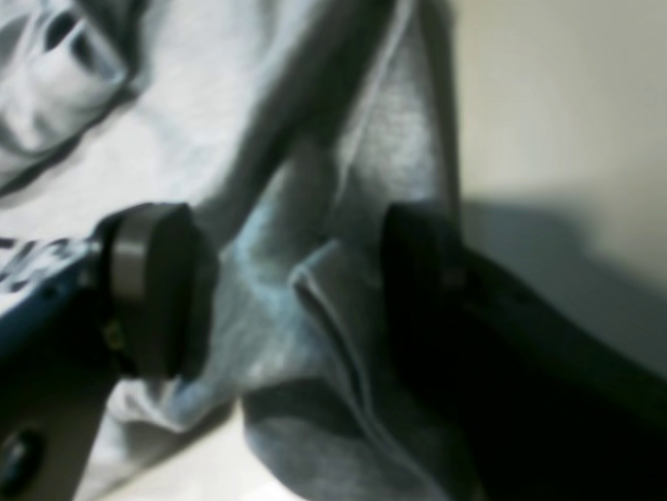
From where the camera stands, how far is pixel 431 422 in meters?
0.094

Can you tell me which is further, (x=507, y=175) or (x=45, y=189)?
(x=45, y=189)

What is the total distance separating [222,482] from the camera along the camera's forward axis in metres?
0.134

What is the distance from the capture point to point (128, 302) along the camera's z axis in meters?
0.078

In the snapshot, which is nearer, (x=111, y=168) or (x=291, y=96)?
(x=291, y=96)

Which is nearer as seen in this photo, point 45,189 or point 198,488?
point 198,488

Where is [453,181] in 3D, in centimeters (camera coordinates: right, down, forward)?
(3.2, -1.9, 11.9)

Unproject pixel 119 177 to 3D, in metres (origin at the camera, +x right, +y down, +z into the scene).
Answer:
(-0.092, -0.031, 0.172)

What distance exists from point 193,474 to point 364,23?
0.502 feet

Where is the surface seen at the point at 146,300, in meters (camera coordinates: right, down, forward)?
(-0.036, 0.010, 0.079)

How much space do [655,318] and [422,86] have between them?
77mm

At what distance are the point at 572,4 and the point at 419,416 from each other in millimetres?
112

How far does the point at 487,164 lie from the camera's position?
11.9cm

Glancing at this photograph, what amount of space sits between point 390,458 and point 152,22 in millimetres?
201

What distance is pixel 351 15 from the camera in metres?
0.122

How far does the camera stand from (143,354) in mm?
84

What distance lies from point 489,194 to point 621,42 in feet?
0.152

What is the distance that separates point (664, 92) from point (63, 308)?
136 millimetres

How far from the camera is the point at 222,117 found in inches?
5.78

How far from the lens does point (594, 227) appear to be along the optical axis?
0.347 feet

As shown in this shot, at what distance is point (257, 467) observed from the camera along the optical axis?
12.9 centimetres
